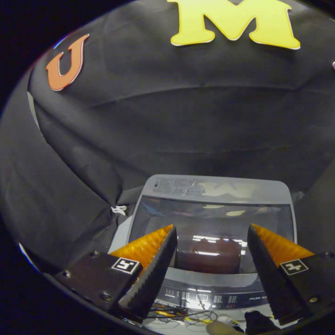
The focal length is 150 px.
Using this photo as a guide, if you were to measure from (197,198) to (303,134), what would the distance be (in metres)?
0.552

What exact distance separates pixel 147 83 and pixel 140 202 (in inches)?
15.84

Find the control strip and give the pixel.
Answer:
[212, 295]

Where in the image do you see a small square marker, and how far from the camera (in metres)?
(125, 265), 0.072 metres

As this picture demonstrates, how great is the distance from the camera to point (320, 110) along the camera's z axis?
11.53 inches

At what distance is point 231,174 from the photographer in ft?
2.369

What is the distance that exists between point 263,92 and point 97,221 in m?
1.250

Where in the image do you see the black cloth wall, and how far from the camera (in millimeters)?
(203,126), 516 millimeters

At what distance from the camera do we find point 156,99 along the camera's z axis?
46.0 cm

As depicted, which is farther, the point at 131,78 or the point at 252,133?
the point at 252,133

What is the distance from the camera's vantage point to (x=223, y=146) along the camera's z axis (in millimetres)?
580

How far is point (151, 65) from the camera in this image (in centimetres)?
35.1

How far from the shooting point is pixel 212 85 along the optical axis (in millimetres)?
377

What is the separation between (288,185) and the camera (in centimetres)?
70.0

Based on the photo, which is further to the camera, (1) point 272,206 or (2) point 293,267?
(1) point 272,206

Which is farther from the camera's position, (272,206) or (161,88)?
(161,88)

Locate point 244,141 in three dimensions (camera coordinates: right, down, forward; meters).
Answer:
(0.299, -0.124, 0.531)

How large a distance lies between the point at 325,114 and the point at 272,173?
46.3 cm

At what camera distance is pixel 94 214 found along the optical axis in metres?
0.927

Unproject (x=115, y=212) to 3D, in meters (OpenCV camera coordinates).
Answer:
(-0.432, 0.384, 1.080)
